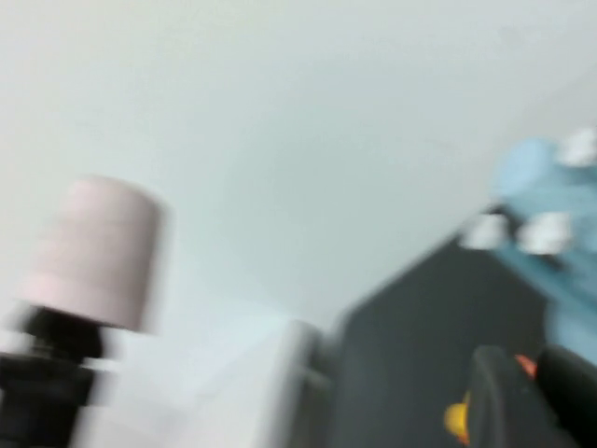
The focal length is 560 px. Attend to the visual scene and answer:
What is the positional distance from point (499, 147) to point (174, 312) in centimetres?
66.3

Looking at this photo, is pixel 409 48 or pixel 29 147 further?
pixel 29 147

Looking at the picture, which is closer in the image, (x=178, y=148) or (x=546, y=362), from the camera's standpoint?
(x=546, y=362)

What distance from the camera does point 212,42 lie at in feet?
2.096

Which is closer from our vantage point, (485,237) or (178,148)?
(485,237)

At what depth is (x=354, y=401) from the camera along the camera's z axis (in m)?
0.733

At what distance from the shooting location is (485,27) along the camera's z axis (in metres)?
0.555

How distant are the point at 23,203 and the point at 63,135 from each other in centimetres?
18.9

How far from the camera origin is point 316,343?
1009mm

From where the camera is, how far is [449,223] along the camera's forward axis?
0.747 metres

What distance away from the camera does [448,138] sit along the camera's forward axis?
0.656 meters

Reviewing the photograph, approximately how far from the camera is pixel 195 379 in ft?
4.043

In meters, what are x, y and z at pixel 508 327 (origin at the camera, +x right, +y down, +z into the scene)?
(0.208, 0.092, 0.541)

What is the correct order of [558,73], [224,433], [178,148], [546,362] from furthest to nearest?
[224,433] > [178,148] > [558,73] > [546,362]

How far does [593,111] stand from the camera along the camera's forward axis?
23.31 inches

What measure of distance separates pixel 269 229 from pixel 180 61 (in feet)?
0.917

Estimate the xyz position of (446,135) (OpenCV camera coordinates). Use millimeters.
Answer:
(180, -110, 655)

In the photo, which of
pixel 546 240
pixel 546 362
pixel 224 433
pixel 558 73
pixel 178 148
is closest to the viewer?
pixel 546 362

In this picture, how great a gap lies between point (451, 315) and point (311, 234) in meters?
0.257

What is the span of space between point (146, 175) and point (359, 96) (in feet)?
1.104

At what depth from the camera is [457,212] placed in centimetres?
73.0

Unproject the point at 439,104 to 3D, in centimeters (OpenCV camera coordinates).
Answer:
(16.5, -14.1, 62.7)

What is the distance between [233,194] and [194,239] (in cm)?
13.1
